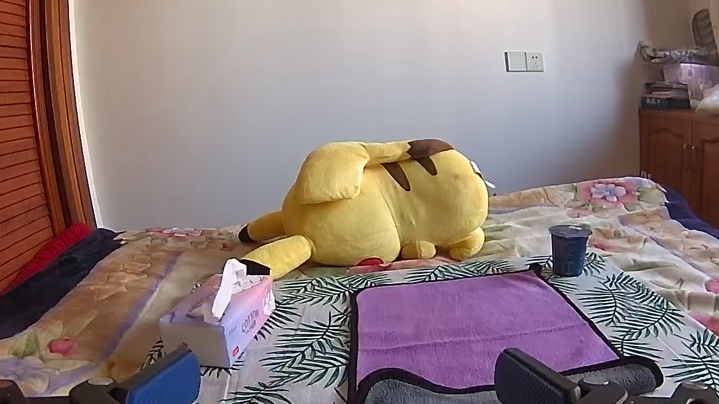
Compared with the tissue box @ (223,319), the yellow plush toy sits to the right in the photo.
toward the yellow plush toy, the camera-relative depth direction for the tissue box @ (223,319): farther
In this shot, the vertical image direction of the yellow plush toy with respect to the tissue box @ (223,319) is up.
